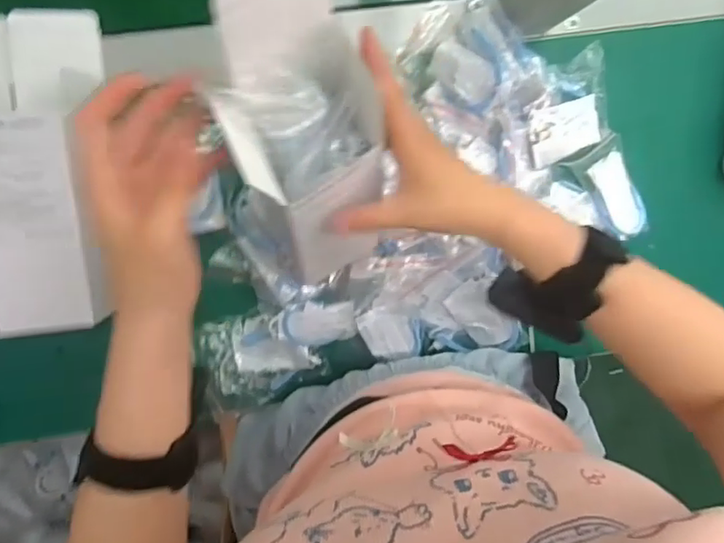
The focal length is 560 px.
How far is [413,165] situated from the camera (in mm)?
339

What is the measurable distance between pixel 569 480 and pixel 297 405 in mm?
276

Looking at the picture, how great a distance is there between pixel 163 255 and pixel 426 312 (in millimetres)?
265

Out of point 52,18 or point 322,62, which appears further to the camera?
point 52,18

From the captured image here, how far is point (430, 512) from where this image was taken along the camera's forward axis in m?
0.23

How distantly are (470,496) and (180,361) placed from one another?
18.3cm

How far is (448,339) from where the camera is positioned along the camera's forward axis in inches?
20.25

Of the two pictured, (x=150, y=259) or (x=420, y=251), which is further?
(x=420, y=251)

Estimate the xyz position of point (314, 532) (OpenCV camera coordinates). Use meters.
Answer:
(-0.020, 0.107, 0.237)

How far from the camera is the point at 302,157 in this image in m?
0.34

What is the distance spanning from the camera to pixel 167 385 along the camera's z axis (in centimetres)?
32.5

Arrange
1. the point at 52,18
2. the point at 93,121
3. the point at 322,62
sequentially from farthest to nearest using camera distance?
the point at 52,18 → the point at 322,62 → the point at 93,121

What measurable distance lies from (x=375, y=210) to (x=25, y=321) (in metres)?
0.29

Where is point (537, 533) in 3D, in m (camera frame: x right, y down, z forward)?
(0.065, 0.096, 0.212)

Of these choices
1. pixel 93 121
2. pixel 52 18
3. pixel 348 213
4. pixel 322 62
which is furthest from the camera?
pixel 52 18

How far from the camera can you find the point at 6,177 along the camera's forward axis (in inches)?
16.54

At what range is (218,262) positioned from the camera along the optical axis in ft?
1.62

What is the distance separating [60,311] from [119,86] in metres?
0.24

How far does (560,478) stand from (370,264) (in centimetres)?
24.6

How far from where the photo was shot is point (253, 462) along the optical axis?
45.2cm

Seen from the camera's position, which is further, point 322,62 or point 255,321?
point 255,321

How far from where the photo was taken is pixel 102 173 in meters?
0.28

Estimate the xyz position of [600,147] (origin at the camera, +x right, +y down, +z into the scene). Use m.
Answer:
(0.210, -0.110, 0.489)
